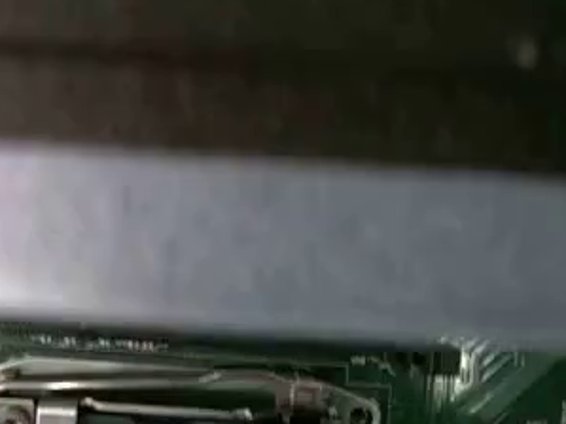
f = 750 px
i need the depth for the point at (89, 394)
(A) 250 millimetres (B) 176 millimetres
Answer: (B) 176 millimetres
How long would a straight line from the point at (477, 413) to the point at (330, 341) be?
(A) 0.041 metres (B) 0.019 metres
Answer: (A) 0.041 metres
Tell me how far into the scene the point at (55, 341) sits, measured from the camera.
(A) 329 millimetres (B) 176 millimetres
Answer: (B) 176 millimetres
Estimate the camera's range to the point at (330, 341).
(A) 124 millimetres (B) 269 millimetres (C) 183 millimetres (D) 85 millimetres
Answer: (C) 183 millimetres
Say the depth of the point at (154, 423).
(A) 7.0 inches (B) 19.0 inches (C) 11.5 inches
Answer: (A) 7.0 inches
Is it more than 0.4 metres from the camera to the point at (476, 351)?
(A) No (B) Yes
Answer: (A) No
